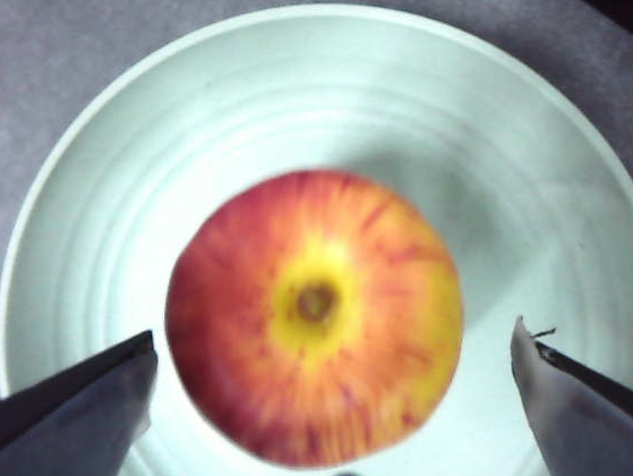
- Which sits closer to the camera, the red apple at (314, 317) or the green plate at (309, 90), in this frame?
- The red apple
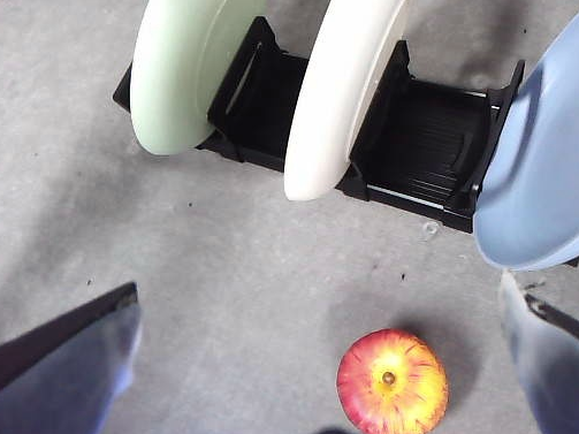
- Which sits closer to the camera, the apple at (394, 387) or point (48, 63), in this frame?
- The apple at (394, 387)
